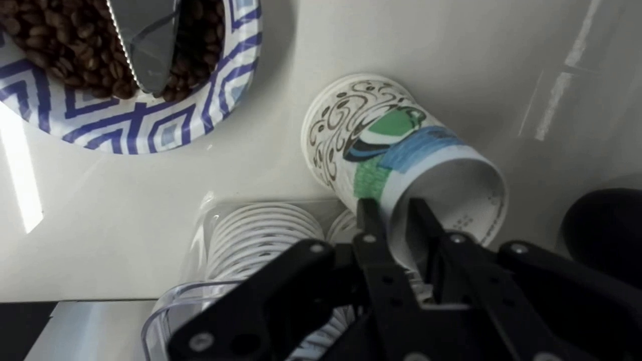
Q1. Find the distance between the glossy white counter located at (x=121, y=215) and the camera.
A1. Close to 0.269 m.

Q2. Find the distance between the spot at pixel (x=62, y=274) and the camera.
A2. Close to 0.284 m.

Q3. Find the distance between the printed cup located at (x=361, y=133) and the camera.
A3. Close to 0.193 m.

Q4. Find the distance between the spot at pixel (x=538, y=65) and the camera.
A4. Close to 0.273 m.

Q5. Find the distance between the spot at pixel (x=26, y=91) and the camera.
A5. Close to 0.196 m.

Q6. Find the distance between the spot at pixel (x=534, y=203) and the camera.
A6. Close to 0.335 m.

